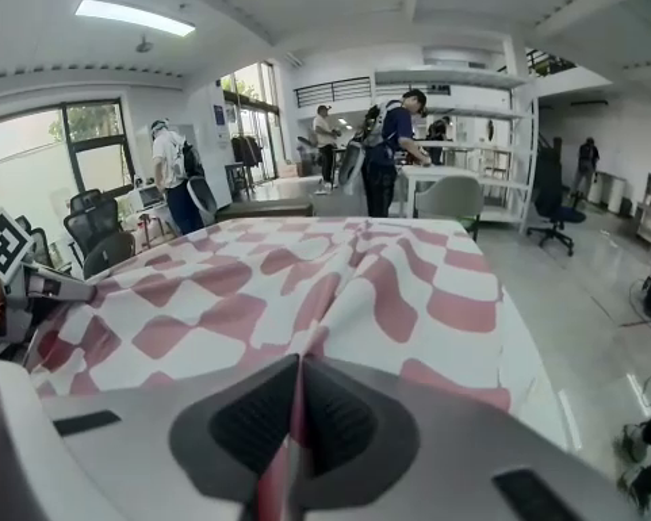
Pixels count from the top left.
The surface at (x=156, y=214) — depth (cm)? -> 187.1
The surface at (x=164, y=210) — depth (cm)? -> 195.2
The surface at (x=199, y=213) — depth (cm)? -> 214.3
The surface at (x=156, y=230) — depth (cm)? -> 222.9
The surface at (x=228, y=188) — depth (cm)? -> 373.9
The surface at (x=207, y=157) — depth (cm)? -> 324.2
